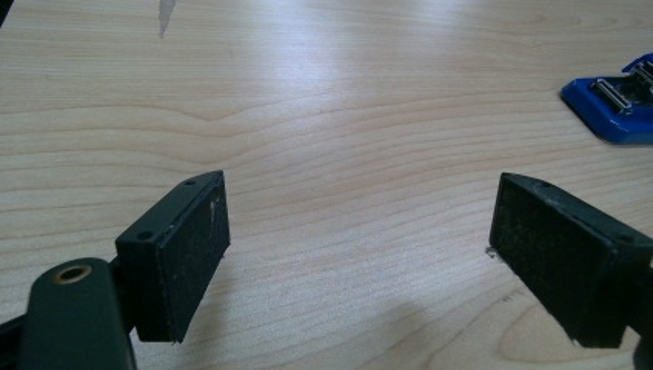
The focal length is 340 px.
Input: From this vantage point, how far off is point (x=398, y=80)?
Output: 192 mm
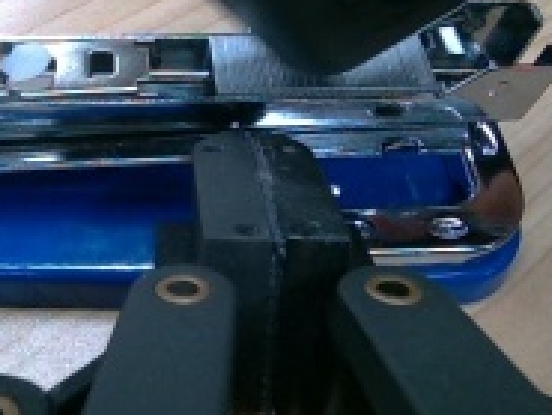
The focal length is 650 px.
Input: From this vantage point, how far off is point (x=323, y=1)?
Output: 80 mm
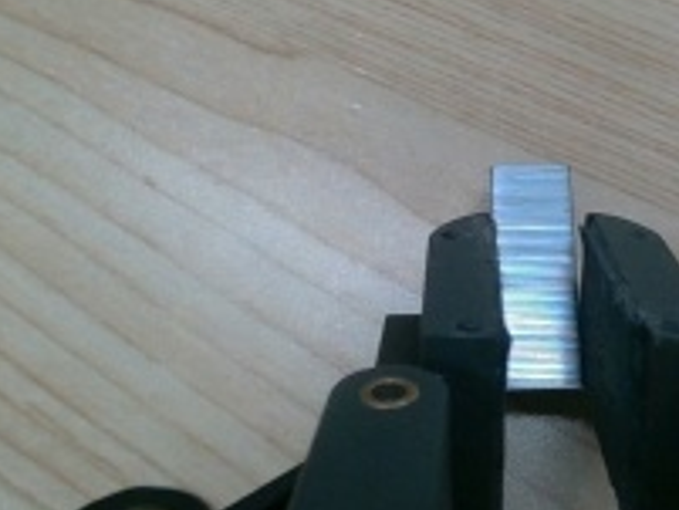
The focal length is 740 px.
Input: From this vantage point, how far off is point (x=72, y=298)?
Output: 127 mm
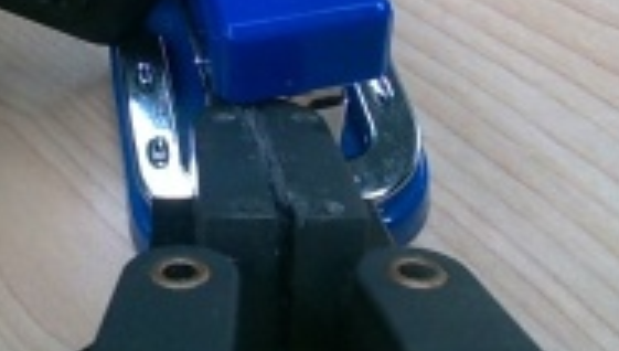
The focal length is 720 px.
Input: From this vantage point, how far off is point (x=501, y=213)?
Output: 148 mm
